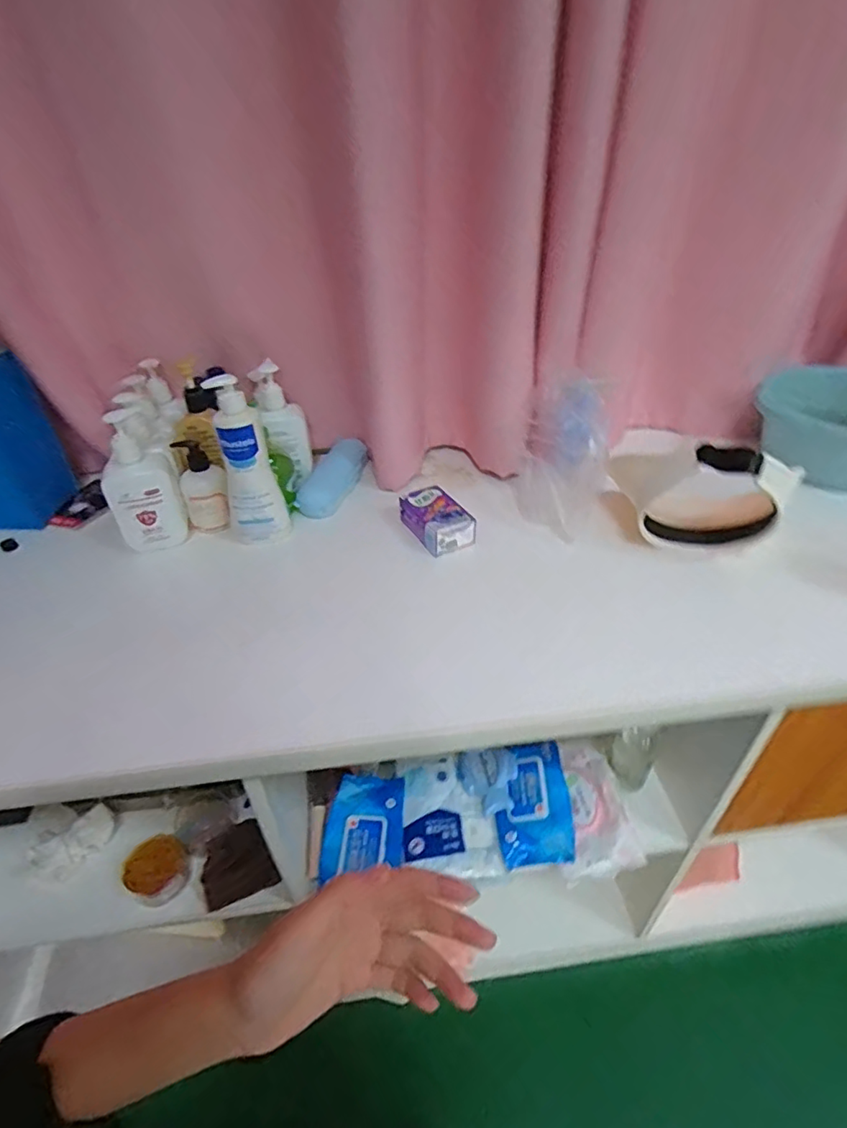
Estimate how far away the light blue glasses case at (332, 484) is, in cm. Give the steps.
Edge pixels: (360, 441), (306, 517)
Real size ≈ 15.3 cm
Size in pixels = √((360 - 306)² + (517 - 441)²) = 93 px
Focal length ≈ 570 px
Distance from the camera = focal length × real size / size in pixels = 570 × 15.3 / 93 = 93.8 cm
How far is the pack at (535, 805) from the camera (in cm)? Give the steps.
Edge pixels: (525, 745), (539, 866)
Real size ≈ 19.4 cm
Size in pixels = √((539 - 525)² + (866 - 745)²) = 122 px
Distance from the camera = focal length × real size / size in pixels = 570 × 19.4 / 122 = 90.6 cm
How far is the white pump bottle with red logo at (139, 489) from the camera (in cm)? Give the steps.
Edge pixels: (120, 410), (155, 551)
Real size ≈ 19.6 cm
Size in pixels = √((155 - 120)² + (551 - 410)²) = 145 px
Distance from the camera = focal length × real size / size in pixels = 570 × 19.6 / 145 = 77.0 cm
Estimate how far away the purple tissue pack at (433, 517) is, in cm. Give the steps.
Edge pixels: (411, 490), (464, 548)
Real size ≈ 11.4 cm
Size in pixels = √((464 - 411)² + (548 - 490)²) = 79 px
Distance from the camera = focal length × real size / size in pixels = 570 × 11.4 / 79 = 82.3 cm
